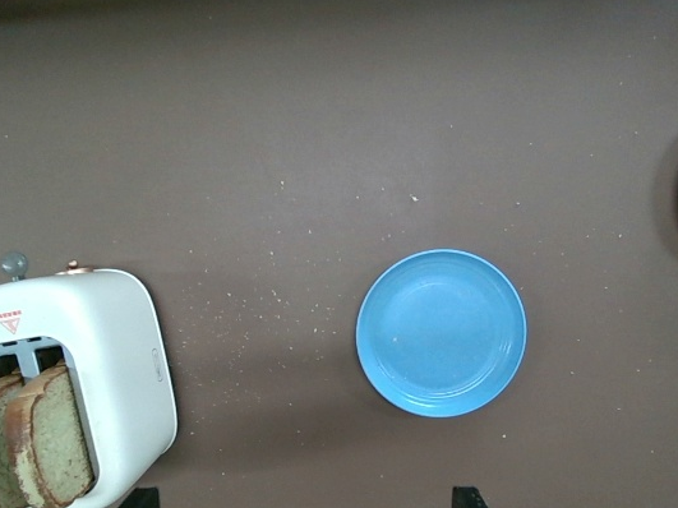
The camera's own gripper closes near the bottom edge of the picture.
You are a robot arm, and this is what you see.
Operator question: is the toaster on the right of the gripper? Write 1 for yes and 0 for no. 0
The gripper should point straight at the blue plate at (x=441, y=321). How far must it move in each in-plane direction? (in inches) right: 5.2 inches / up: 0.5 inches
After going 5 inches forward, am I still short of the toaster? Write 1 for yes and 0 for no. 1
